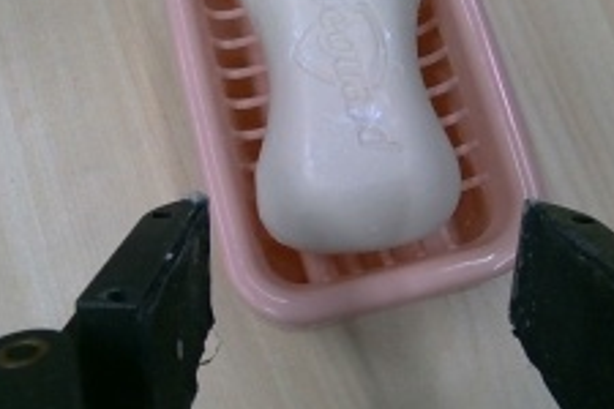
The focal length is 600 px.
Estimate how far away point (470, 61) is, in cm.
16.4
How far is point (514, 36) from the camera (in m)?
0.196
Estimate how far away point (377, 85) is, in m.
0.141
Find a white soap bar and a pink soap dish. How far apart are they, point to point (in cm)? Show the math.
White soap bar: at (358, 178), depth: about 13.8 cm
Pink soap dish: at (307, 287), depth: about 14.8 cm
Gap in the image plane: about 2.9 cm
Depth gap = 14.8 - 13.8 = 1.0 cm
Total distance = sqrt(gap in the image plane^2 + depth gap^2) = sqrt(2.9^2 + 1.0^2) = 3.1 cm
